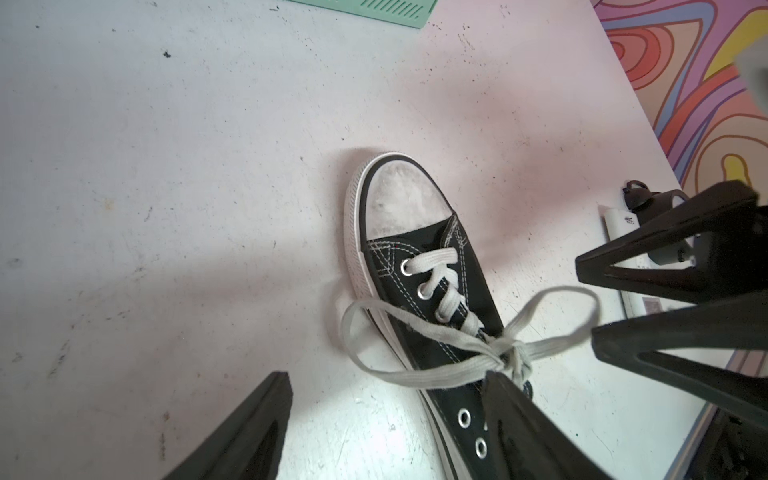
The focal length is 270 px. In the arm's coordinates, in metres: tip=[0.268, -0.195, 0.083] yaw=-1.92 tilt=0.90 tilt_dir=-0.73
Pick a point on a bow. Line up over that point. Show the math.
Bow: pixel (513, 351)
Spot straight below the gripper: (333, 370)
Error right in the picture ~ 0.087 m
Error up in the picture ~ 0.009 m
Picture right, in the arm's axes = (cos(yaw), sin(yaw)) = (cos(-1.92), sin(-1.92)) = (-0.342, -0.940)
Picture up, in the arm's axes = (-sin(yaw), cos(yaw)) = (0.940, -0.342)
Move = error right * picture right + error up * picture up = 0.087 * (-0.342, -0.940) + 0.009 * (0.940, -0.342) = (-0.021, -0.085) m
Goal = tip + move = (0.268, -0.195) + (-0.021, -0.085) = (0.247, -0.280) m
Length of the move = sqrt((-0.021)**2 + (-0.085)**2) = 0.088 m
Lined up to begin with (within 0.02 m)? 0.088 >= 0.02, so no
